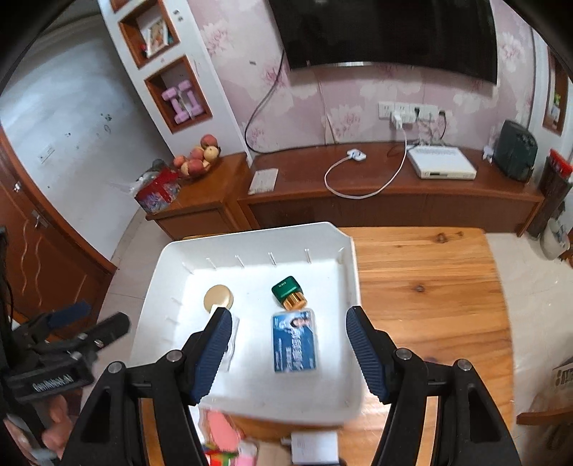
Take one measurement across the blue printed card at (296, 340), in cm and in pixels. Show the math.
True size: about 5.2 cm
Opposite edges: (273, 343), (314, 339)
Apparent size = sqrt((314 - 273)^2 + (343 - 339)^2) = 41 px
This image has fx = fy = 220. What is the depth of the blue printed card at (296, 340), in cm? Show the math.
Depth = focal length * true size / apparent size = 220 * 5.2 / 41 = 27.9 cm
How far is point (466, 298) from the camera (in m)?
0.259
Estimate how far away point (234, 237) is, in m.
0.327
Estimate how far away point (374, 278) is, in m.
0.324
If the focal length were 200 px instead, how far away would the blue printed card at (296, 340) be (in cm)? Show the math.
Depth = focal length * true size / apparent size = 200 * 5.2 / 41 = 25.4 cm
